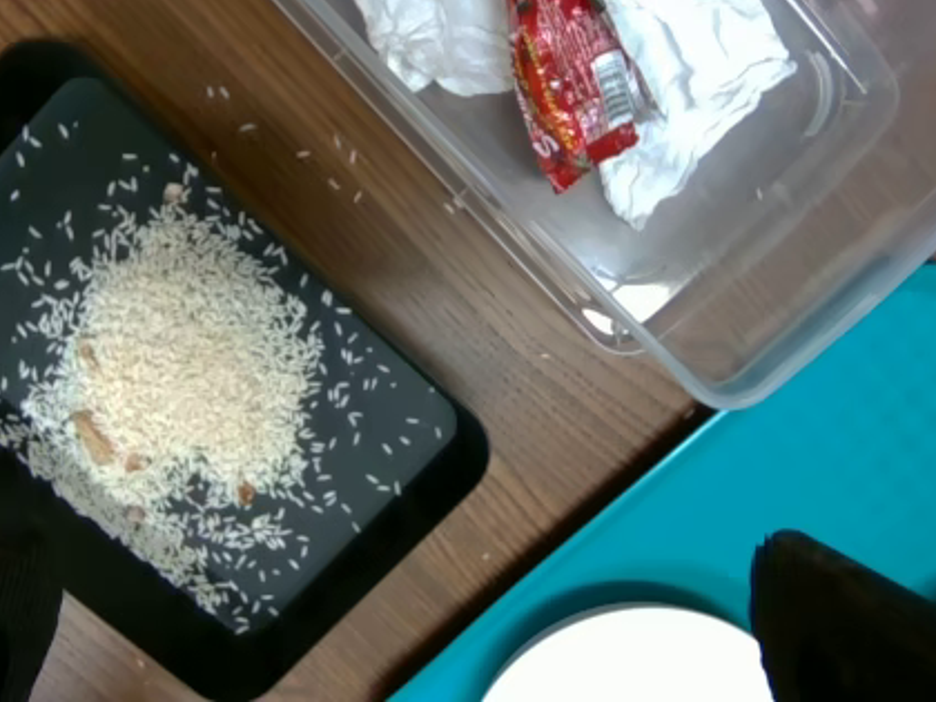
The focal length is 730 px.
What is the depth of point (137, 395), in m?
0.352
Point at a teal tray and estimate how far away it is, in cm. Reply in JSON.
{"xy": [925, 453], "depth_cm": 38.3}
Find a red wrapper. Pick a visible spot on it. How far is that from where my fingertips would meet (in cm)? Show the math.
Where the fingertips would meet: at (403, 559), depth ~ 9.5 cm
Red wrapper: at (578, 90), depth ~ 31.7 cm
Ahead = object depth - fingertip depth = 31.7 - 9.5 = 22.2 cm
Right of the fingertips ~ 7.5 cm
Down from the fingertips ~ -12.7 cm
Total distance = sqrt(ahead**2 + right**2 + down**2) = sqrt(22.2**2 + 7.5**2 + (-12.7)**2) = 26.7 cm
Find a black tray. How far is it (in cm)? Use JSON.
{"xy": [39, 141], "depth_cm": 33.2}
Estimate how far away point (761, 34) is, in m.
0.324
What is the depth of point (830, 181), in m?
0.350
